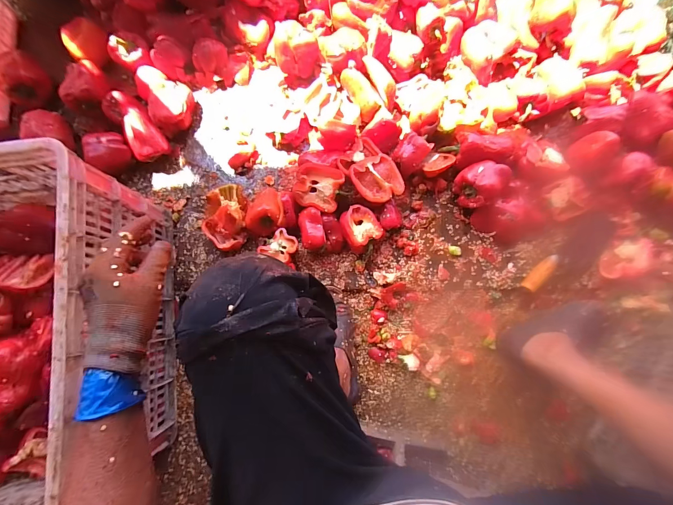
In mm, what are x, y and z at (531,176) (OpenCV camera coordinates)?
(414, -161, 673)

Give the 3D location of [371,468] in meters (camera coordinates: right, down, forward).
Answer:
(0.040, 0.244, 0.359)

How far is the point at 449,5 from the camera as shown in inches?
27.30

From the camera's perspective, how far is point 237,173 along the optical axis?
2.327 ft

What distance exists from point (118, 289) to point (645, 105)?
3.224ft

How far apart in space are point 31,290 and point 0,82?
51.8cm

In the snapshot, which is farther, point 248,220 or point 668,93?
point 668,93

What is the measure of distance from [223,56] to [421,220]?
1.902 ft

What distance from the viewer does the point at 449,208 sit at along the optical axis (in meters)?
0.694

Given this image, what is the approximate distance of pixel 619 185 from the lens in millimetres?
645

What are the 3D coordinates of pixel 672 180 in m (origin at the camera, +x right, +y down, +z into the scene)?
(0.684, -0.146, 0.644)

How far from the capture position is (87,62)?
2.245ft

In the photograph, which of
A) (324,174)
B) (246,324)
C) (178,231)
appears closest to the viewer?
(246,324)

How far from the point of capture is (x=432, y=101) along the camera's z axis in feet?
2.309

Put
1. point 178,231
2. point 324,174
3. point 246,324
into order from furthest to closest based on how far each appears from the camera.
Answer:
point 178,231 > point 324,174 > point 246,324

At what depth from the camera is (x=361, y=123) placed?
71.0cm

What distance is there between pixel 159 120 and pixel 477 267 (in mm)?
749

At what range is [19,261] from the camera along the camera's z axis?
53.5 cm

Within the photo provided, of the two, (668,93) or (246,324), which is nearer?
(246,324)

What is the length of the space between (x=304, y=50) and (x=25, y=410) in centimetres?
81.2

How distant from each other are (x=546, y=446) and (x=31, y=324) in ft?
3.156

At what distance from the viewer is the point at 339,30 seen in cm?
69.5
